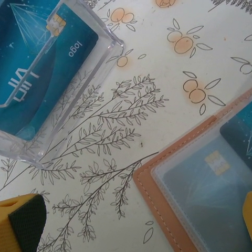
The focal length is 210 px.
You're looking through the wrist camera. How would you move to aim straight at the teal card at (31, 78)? Go 0.071 m left and 0.043 m up.
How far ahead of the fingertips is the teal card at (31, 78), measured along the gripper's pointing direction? Close to 0.060 m.
